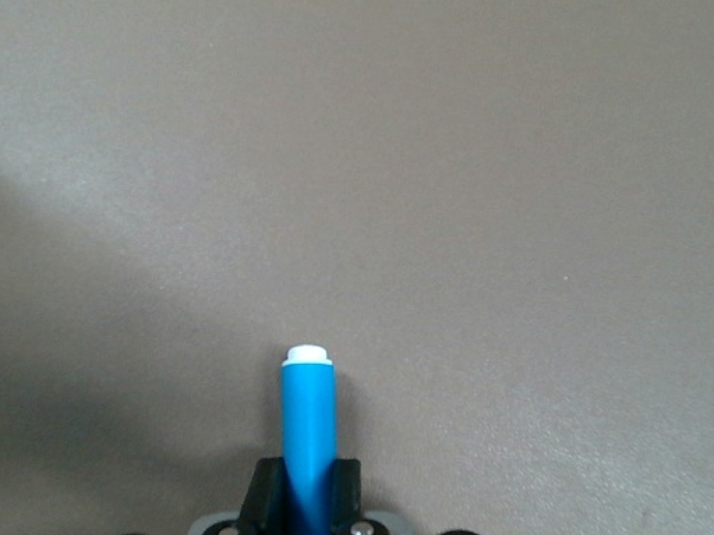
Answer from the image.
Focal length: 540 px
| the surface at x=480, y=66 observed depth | 22 cm |
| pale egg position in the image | Not visible |
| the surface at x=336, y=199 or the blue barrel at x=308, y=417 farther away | The surface at x=336, y=199 |
